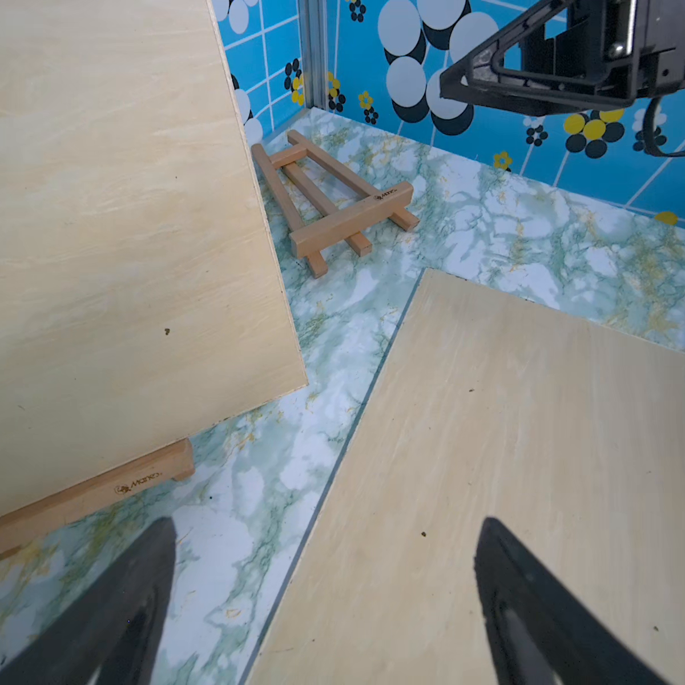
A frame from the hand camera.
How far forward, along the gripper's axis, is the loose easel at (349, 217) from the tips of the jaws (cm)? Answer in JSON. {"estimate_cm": 44.5}
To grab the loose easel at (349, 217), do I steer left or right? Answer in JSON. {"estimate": "right"}
